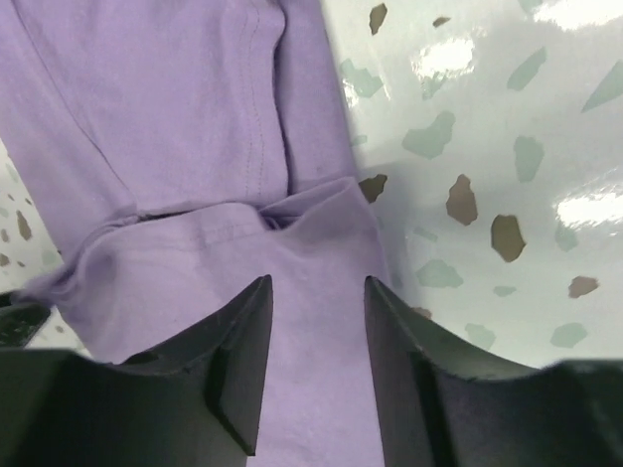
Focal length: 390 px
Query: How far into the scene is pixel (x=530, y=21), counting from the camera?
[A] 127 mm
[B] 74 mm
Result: A
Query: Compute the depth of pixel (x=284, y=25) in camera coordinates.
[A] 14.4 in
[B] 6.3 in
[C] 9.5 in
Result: B
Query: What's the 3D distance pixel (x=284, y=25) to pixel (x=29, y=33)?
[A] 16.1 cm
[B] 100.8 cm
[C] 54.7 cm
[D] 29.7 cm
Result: A
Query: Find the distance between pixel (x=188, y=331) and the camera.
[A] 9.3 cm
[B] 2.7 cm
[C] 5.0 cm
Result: A
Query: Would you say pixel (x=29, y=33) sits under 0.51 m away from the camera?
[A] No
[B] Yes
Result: B
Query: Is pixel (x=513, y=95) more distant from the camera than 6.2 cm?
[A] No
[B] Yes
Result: B
